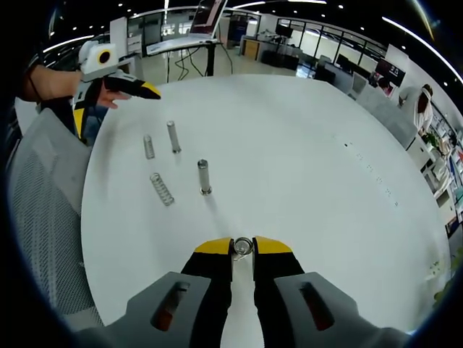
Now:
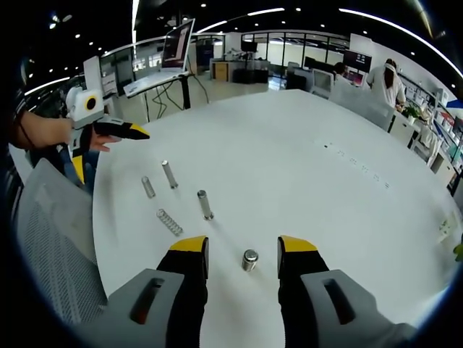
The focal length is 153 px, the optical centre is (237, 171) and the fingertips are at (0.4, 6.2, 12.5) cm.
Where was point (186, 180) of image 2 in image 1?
[190, 146]
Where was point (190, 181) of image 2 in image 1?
[194, 148]
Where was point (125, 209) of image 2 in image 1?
[120, 167]
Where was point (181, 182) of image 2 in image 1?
[185, 147]
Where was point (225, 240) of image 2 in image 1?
[218, 220]
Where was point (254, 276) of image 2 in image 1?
[239, 268]
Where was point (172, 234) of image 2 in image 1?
[162, 203]
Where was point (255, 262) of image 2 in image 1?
[245, 255]
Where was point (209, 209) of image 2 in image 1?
[208, 183]
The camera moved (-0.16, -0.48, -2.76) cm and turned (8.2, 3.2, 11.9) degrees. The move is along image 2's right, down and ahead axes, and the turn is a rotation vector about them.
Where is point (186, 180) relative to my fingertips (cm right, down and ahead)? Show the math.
In image 1: (190, 146)
Lens distortion: small
Corrected for the turn = (190, 146) rotated by (-8.2, -3.2, -11.9) degrees = (179, 179)
Parallax in x = 179 - 186 = -7 px, too small to triangulate
Depth ≈ 28.6 cm
Right of the camera ≈ -9.9 cm
Down from the camera ≈ 1.8 cm
Offset = (right, down, depth) - fingertips = (-9.9, 1.8, 28.6) - (0.4, 6.2, 12.5) = (-10.3, -4.4, 16.1) cm
Between the fingers? no
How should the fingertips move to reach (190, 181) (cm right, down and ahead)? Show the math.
In image 1: (194, 148)
Lens distortion: small
Corrected for the turn = (194, 148) rotated by (-8.2, -3.2, -11.9) degrees = (183, 180)
Parallax in x = 183 - 190 = -7 px, too small to triangulate
Depth ≈ 28.4 cm
Right of the camera ≈ -9.0 cm
Down from the camera ≈ 2.0 cm
Offset = (right, down, depth) - fingertips = (-9.0, 2.0, 28.4) - (0.4, 6.2, 12.5) = (-9.4, -4.2, 15.9) cm
Between the fingers? no
